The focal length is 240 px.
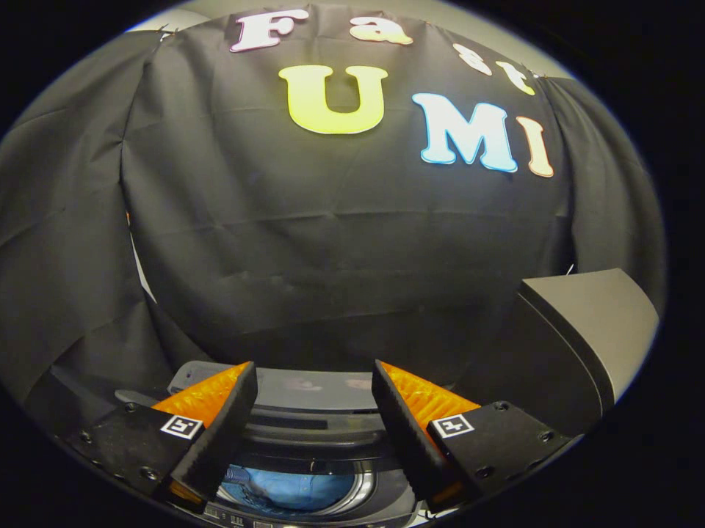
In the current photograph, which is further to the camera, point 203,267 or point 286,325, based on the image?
point 286,325

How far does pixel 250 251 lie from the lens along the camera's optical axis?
62.0 centimetres

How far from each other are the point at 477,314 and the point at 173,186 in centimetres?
110.9

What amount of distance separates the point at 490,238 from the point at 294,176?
2.151 feet

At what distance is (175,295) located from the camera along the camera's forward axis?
1.821 feet

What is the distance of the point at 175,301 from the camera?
22.07 inches

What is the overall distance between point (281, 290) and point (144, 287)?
0.429 meters

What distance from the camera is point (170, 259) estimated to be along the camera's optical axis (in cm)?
51.4

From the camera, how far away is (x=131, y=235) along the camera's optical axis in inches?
17.02

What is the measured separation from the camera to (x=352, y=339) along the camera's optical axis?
31.46 inches

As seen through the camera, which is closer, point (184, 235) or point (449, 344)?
point (184, 235)

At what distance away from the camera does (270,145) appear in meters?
0.537

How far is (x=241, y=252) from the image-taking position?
612 mm

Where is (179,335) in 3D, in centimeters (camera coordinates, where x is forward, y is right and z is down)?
(59.5, -54.8, 26.3)

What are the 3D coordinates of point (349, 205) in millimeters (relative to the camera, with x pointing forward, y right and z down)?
(652, -6, -186)

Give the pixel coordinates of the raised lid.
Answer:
(584, 323)

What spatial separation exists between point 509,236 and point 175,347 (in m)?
1.206

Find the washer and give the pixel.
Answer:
(313,425)

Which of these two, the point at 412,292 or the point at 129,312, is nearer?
the point at 129,312
